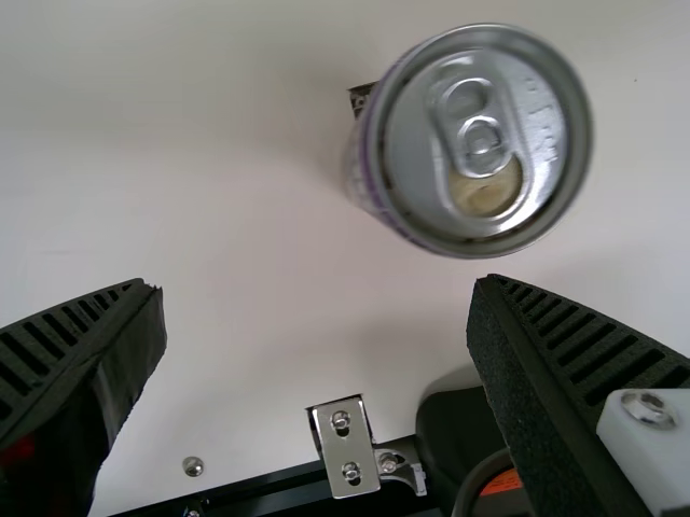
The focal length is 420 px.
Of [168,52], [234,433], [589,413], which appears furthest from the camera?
[234,433]

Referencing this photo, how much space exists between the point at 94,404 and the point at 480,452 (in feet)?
0.67

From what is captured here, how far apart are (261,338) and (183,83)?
0.16 metres

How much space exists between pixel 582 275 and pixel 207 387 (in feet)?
0.82

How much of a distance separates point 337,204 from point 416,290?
72mm

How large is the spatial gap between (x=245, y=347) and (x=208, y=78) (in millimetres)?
162

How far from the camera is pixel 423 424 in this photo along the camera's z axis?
264 mm

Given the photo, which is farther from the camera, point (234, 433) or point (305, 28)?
point (234, 433)

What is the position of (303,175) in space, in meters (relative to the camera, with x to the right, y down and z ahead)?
(-0.025, -0.045, 0.248)

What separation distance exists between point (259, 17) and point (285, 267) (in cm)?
14.3

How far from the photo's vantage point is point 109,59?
0.766ft

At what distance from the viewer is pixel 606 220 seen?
0.847 ft

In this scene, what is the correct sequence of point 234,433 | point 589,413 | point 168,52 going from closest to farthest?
point 589,413
point 168,52
point 234,433

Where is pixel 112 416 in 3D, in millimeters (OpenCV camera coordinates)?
(-49, 34, 87)

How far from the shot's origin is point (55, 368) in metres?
0.08

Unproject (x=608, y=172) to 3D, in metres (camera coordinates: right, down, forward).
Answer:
(0.160, -0.048, 0.253)

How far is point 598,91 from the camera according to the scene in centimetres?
24.4

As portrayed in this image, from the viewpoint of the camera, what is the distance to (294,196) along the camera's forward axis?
25.0 centimetres

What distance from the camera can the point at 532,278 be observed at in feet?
0.86

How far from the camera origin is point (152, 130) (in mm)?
241

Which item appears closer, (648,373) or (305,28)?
(648,373)

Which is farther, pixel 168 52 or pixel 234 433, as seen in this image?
pixel 234 433

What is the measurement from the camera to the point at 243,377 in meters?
0.27
